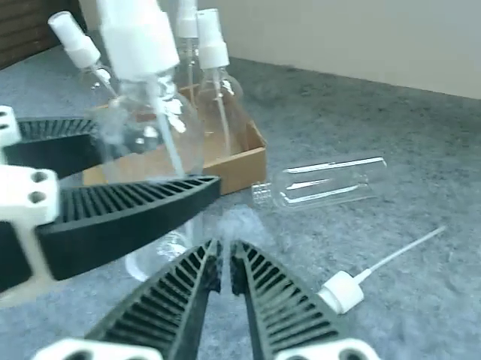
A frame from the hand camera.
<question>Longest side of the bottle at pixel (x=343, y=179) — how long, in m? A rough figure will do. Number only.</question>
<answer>0.13</answer>
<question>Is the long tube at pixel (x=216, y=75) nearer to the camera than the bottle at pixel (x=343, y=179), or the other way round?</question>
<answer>long tube</answer>
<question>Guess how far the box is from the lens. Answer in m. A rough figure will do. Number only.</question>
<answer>0.30</answer>
